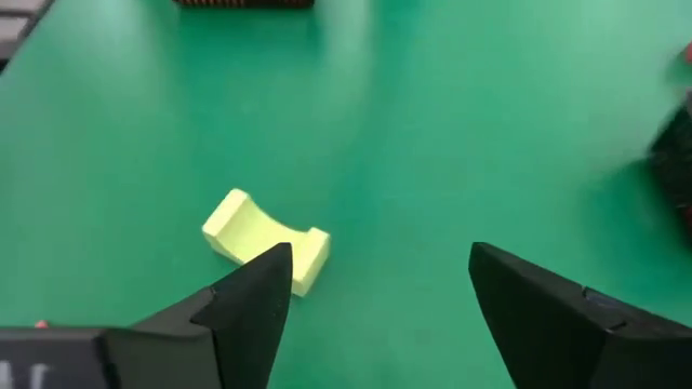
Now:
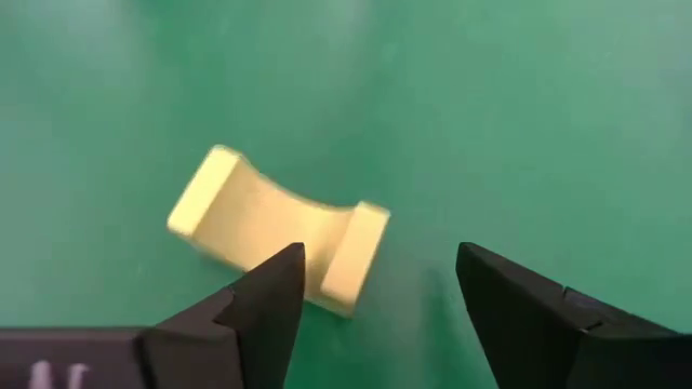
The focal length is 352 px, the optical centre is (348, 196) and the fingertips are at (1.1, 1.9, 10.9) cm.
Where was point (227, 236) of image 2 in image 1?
[234, 240]
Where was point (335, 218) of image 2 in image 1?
[299, 237]
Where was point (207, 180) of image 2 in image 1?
[227, 207]
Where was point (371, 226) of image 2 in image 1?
[315, 243]
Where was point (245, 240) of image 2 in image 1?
[244, 244]
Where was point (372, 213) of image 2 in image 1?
[317, 235]
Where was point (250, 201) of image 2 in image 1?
[250, 222]
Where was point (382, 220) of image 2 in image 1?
[321, 240]
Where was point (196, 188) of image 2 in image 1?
[220, 211]
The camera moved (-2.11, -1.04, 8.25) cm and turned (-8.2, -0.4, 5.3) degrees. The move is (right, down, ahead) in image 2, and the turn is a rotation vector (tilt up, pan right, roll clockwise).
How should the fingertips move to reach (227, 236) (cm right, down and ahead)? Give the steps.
Same point in image 1: (234, 240)
Lens distortion: small
Without the rotation = (234, 240) rotated by (8.2, 0.4, -5.3) degrees = (240, 200)
Parallax in y = 200 - 236 = -36 px
Pixels from centre = 200 - 196 = 4 px
Depth = (focal length · move down - pixels from centre · move ahead) / parallax = (352 · (-1.04) - 4 · 8.25) / (-36) = (-366.08 - 33) / (-36) = -399.08 / (-36) = 11.1 cm
Right of the camera = (x - centre x) · depth / focal length = (227 - 348) · 11.1 / 352 = -3.8 cm
Down from the camera = (y - centre y) · depth / focal length = (236 - 196) · 11.1 / 352 = 1.3 cm
Offset = (right, down, depth) - fingertips = (-3.8, 1.3, 11.1) - (1.1, 1.9, 10.9) = (-4.9, -0.6, 0.2) cm
Is that point where the fingertips would close? maybe
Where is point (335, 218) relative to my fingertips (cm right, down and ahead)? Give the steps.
Same point in image 1: (299, 237)
Lens distortion: small
Without the rotation = (299, 237) rotated by (8.2, 0.4, -5.3) degrees = (303, 191)
Parallax in x = 303 - 335 = -32 px
Pixels from centre = 303 - 348 = -45 px
Depth = (focal length · move right - pixels from centre · move ahead) / parallax = (352 · (-2.11) - (-45) · 8.25) / (-32) = (-742.72 - (-371.25)) / (-32) = -371.47 / (-32) = 11.6 cm
Right of the camera = (x - centre x) · depth / focal length = (335 - 348) · 11.6 / 352 = -0.4 cm
Down from the camera = (y - centre y) · depth / focal length = (218 - 196) · 11.6 / 352 = 0.7 cm
Offset = (right, down, depth) - fingertips = (-0.4, 0.7, 11.6) - (1.1, 1.9, 10.9) = (-1.5, -1.2, 0.7) cm
Is that point where the fingertips would close? maybe
